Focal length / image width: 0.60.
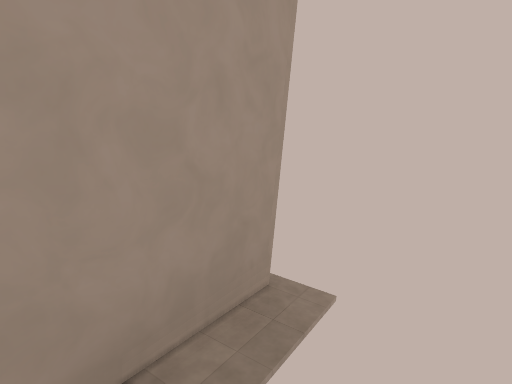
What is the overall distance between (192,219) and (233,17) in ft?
4.06

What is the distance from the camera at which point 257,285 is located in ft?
8.92

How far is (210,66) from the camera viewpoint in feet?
5.89

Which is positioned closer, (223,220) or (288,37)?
(223,220)

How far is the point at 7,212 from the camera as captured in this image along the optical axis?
3.562ft

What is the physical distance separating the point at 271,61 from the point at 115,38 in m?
1.27

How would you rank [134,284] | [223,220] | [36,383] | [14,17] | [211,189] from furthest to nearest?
[223,220] → [211,189] → [134,284] → [36,383] → [14,17]

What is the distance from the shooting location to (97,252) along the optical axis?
1396 mm

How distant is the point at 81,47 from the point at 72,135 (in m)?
0.34

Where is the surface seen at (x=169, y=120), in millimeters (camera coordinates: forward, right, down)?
(1613, -443, -366)

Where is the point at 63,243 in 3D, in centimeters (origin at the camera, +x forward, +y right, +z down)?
(126.4, -77.3, 20.7)

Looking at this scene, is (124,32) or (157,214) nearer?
(124,32)

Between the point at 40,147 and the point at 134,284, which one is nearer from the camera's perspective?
the point at 40,147

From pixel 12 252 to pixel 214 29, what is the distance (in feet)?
4.76

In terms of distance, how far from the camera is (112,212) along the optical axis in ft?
4.68

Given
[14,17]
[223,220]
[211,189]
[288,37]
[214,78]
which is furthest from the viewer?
[288,37]

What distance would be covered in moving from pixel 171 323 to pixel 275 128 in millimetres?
1594

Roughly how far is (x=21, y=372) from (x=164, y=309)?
708 millimetres

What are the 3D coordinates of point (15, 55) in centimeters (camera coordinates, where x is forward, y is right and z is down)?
(103.2, -78.8, -44.7)

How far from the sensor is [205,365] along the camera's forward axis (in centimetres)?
181.6

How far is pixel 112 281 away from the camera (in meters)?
1.49

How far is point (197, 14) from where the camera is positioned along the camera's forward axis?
1652 mm

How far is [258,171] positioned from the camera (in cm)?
242.3
